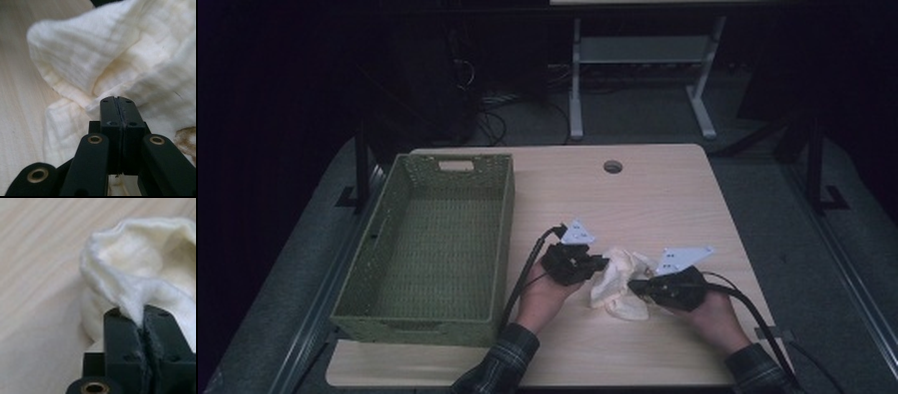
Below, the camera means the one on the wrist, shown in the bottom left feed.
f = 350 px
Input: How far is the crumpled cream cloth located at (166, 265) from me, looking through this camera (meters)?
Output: 0.163 meters.
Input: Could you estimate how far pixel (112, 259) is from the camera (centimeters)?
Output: 14.9 centimeters.
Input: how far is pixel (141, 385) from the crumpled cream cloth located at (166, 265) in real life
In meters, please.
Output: 0.092 meters.
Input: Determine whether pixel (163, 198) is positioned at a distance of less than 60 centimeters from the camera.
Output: Yep.
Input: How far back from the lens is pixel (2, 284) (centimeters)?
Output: 20.2 centimeters.
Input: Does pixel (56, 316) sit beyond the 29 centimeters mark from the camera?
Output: Nope.
